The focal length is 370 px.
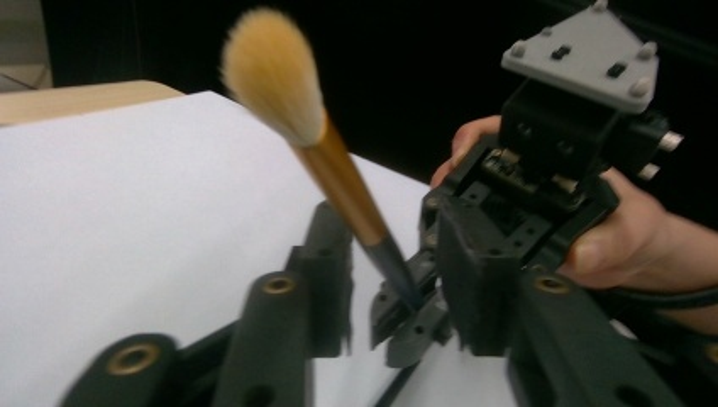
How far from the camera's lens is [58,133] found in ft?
1.06

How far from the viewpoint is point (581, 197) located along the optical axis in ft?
0.54

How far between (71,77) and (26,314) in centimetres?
128.8

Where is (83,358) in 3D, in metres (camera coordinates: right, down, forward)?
(-0.134, 0.076, 0.177)

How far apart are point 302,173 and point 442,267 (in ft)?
1.11

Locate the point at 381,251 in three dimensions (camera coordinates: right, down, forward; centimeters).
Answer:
(0.5, 1.2, 8.8)

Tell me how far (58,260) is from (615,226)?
0.30 m

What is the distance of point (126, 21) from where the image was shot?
3.865 feet

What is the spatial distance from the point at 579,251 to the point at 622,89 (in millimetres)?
67

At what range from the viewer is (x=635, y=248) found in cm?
16.8

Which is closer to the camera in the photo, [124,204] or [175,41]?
[124,204]

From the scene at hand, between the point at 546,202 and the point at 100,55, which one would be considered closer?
the point at 546,202

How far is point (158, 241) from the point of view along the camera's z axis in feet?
0.85

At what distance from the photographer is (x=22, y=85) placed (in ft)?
5.15

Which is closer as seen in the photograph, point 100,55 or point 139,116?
point 139,116

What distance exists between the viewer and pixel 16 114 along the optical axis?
0.37 meters

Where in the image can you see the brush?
(339, 180)

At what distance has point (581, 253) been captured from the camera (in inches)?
6.14
